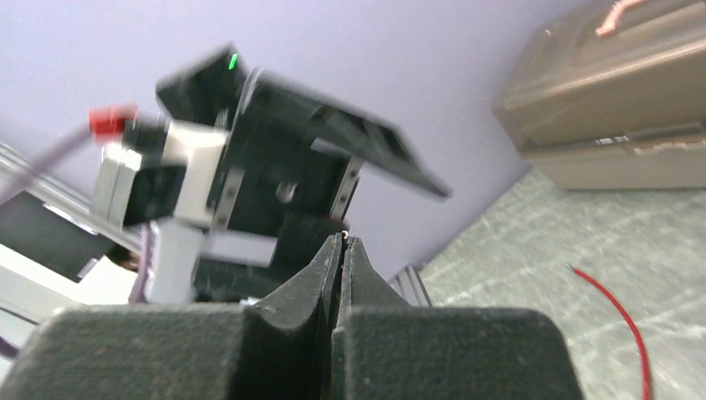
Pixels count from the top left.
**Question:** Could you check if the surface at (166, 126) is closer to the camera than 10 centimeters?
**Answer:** no

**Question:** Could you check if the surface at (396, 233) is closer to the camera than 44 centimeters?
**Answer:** no

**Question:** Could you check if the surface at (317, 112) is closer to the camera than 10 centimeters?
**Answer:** no

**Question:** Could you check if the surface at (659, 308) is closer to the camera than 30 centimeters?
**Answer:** no

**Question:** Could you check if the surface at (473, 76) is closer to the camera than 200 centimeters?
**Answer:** yes

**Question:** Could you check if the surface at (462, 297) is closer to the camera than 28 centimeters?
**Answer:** no

